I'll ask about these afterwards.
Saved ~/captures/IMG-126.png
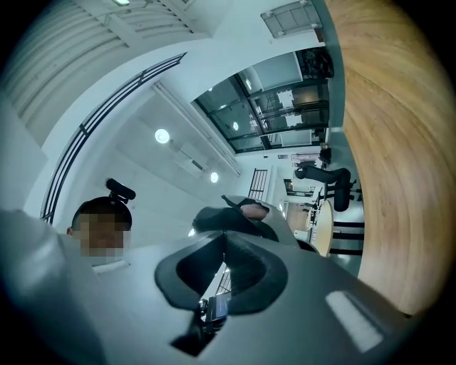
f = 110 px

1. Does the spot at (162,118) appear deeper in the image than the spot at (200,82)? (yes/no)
Yes.
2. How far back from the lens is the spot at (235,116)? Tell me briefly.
Approximately 3.43 m.
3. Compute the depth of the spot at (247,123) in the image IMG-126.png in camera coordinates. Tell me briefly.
3.58 m, roughly.
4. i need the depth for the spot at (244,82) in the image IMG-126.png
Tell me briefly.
About 2.28 m.
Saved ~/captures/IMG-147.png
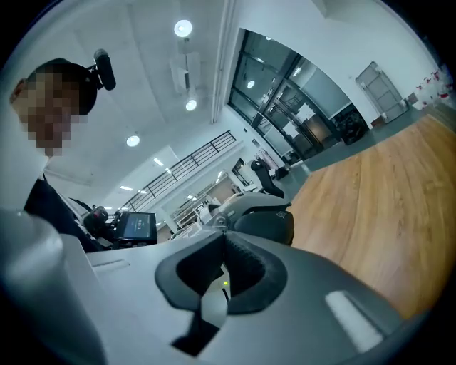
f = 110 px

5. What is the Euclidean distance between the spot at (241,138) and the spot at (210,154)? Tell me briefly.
Somewhere around 1.60 m.
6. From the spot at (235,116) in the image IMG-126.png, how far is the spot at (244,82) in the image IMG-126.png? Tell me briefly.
Close to 1.22 m.
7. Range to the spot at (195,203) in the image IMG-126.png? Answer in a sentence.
Its depth is about 4.90 m.
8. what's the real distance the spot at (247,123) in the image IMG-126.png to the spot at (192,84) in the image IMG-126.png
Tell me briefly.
2.20 m
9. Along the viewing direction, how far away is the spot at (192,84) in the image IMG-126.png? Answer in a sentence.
The spot at (192,84) in the image IMG-126.png sits about 2.39 m away.
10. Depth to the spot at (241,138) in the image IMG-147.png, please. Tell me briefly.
Somewhere near 4.71 m.
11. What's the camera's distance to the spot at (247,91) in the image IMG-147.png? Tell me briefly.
Estimated at 3.19 m.
